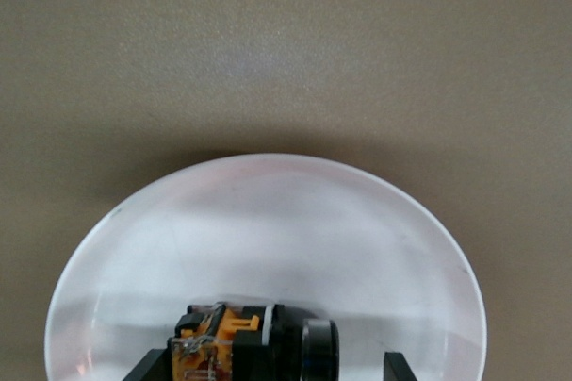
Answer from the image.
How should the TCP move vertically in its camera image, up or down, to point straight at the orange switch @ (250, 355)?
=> up
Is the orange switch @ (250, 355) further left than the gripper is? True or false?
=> True.
